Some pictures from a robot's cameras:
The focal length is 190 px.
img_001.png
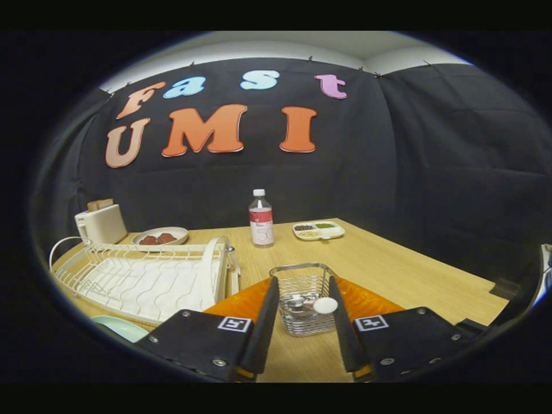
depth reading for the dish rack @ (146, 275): 0.32 m
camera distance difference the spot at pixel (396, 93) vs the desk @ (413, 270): 0.39 m
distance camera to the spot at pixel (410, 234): 0.75 m
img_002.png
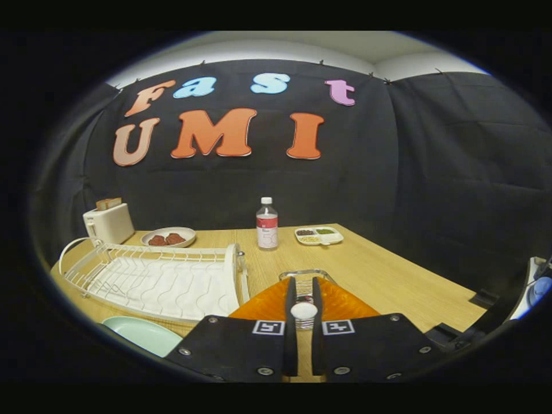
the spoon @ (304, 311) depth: 0.09 m
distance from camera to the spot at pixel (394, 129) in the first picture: 0.78 m
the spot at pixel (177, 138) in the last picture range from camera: 0.69 m
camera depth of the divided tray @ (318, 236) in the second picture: 0.62 m
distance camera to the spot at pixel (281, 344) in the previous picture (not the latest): 0.17 m
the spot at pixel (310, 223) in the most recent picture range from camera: 0.84 m
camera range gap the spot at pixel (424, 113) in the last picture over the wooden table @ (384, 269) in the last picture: 0.23 m
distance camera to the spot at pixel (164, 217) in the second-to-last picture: 0.70 m
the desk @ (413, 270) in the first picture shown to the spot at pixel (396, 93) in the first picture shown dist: 1.04 m
